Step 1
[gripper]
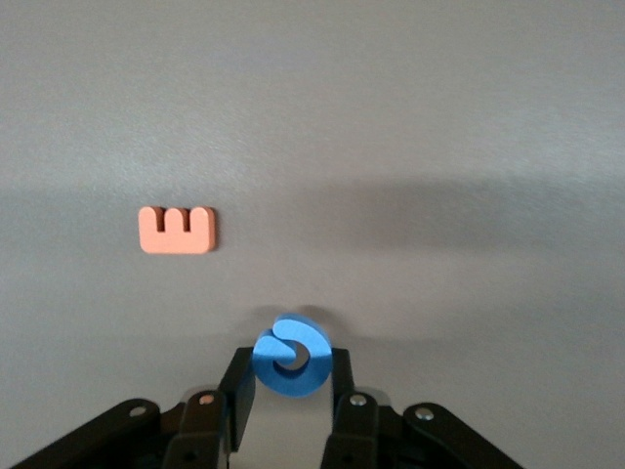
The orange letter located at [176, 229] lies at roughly 16.4 centimeters from the camera.
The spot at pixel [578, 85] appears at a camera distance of 15.4 centimeters.
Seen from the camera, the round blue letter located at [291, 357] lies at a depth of 15.1 centimeters.
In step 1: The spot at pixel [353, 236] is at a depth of 16.7 centimeters.
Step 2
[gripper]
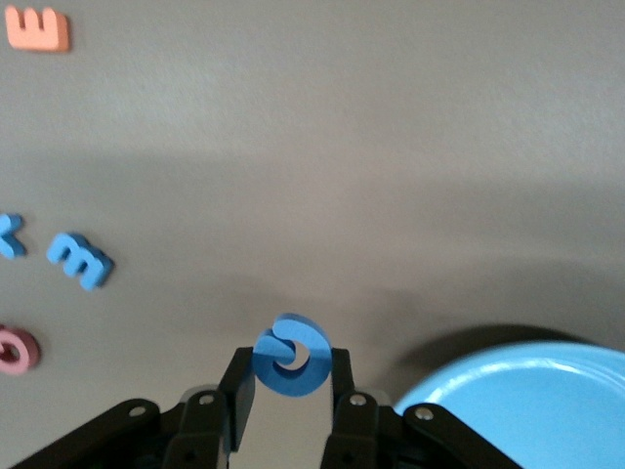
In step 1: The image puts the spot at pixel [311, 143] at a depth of 16.3 centimeters.
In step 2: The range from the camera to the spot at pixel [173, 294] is 24.2 centimeters.
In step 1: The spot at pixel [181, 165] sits 16.8 centimeters from the camera.
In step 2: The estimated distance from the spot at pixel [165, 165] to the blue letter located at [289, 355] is 13.9 centimeters.
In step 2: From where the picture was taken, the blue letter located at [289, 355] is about 15.1 centimeters away.
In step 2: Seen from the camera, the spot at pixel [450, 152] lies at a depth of 20.0 centimeters.
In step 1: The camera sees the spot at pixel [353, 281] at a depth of 17.0 centimeters.
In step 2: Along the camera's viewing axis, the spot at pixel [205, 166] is 22.0 centimeters out.
